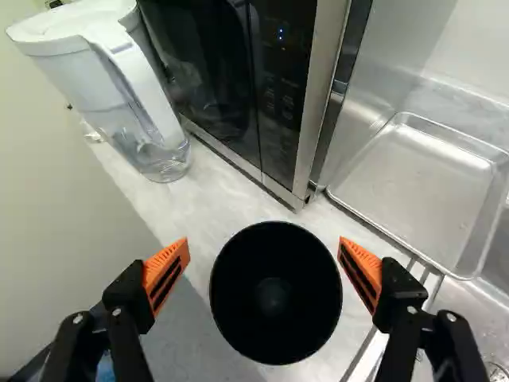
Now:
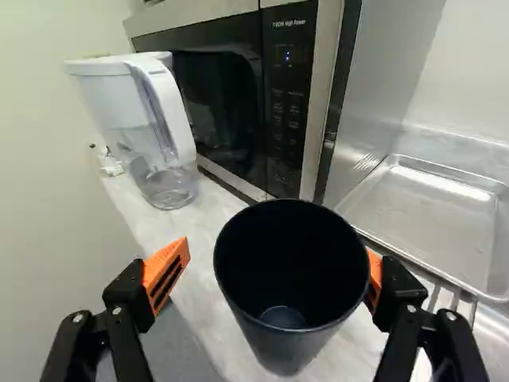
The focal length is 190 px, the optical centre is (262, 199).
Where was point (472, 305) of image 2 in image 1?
[439, 277]
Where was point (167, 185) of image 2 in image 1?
[158, 157]
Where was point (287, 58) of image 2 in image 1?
[280, 38]
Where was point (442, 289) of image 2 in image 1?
[415, 263]
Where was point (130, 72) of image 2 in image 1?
[91, 48]
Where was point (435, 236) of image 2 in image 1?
[422, 211]
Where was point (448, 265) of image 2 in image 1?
[427, 241]
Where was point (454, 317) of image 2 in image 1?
on the gripper
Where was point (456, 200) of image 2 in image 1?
[455, 170]
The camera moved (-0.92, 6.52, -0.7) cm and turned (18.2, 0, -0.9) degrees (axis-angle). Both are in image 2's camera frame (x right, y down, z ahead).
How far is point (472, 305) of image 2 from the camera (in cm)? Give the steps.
Match in image 1: (439, 277)
Lens distortion: too large to triangulate
Estimated depth ≈ 23.1 cm
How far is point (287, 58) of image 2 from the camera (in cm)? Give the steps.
Match in image 1: (280, 38)
Lens distortion: small
With the camera's turn undone = (280, 38) rotated by (-18.2, 0, 0.9) degrees = (278, 122)
Disparity in y = 122 − 58 = 64 px
Pixels from centre = 122 − 199 = -77 px
Depth = (focal length × move down − pixels from centre × move ahead) / disparity = (190 × 6.52 − (-77) × (-0.7)) / 64 = (1238.8 − 53.9) / 64 = 1184.9 / 64 = 18.5 cm
